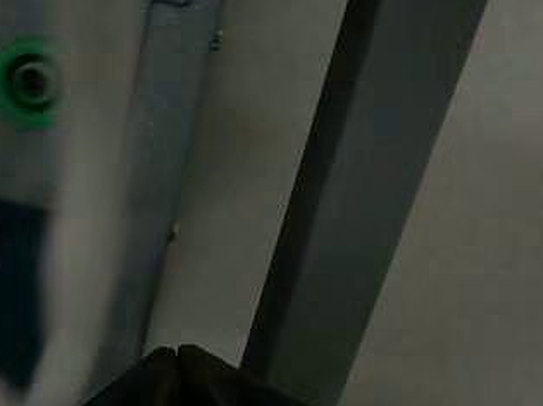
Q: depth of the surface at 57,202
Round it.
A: Maybe 12 centimeters.
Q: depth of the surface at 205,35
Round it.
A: Maybe 11 centimeters.
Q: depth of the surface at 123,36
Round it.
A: Maybe 11 centimeters.
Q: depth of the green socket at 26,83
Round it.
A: Maybe 11 centimeters.
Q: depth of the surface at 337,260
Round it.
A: Maybe 12 centimeters.
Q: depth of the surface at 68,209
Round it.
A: Maybe 11 centimeters.
